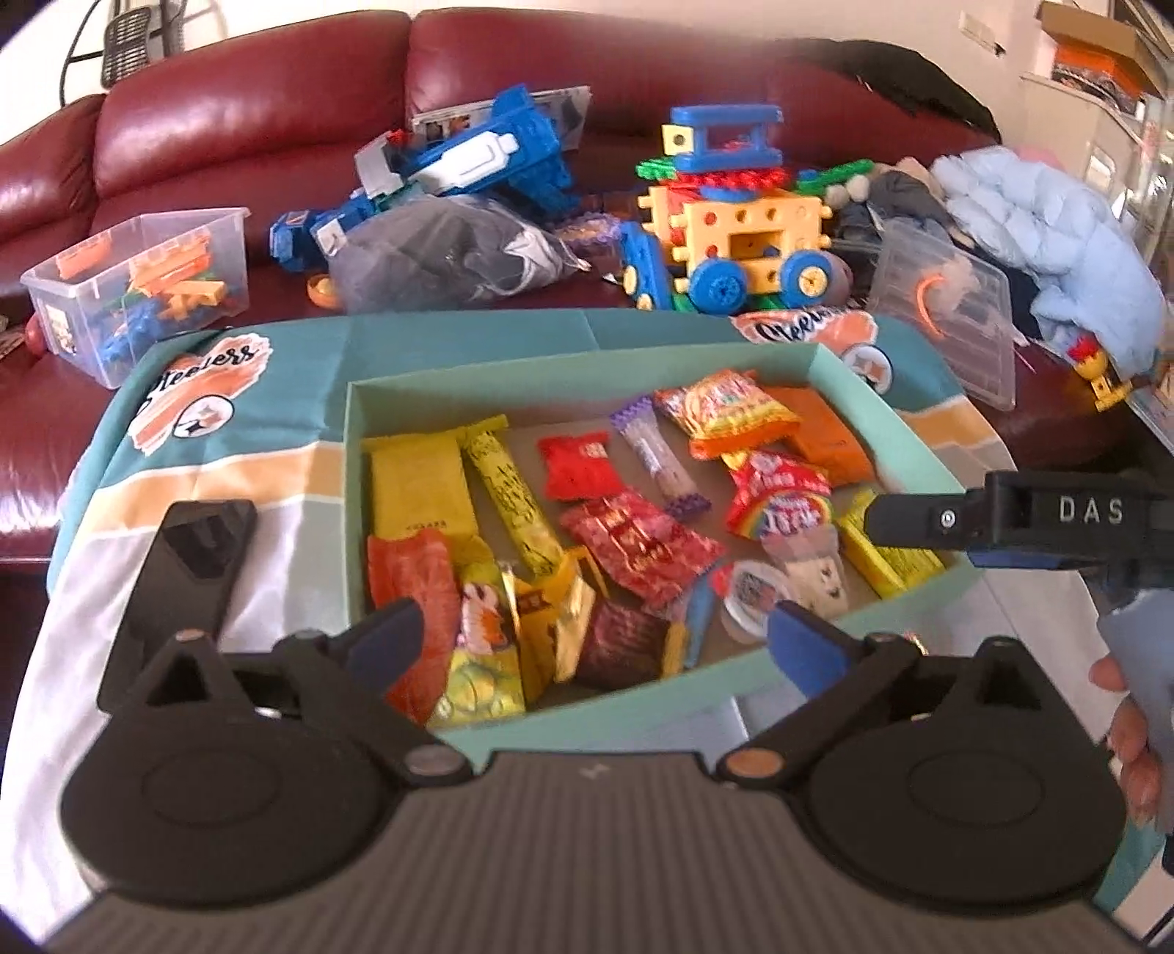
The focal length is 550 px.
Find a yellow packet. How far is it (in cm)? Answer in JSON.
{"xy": [417, 475], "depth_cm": 32.6}
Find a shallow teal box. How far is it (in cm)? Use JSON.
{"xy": [417, 402], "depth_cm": 35.6}
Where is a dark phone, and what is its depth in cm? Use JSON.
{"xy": [193, 561], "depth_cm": 27.4}
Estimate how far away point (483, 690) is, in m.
0.20
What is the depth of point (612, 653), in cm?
24.4
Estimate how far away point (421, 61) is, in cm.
77.4
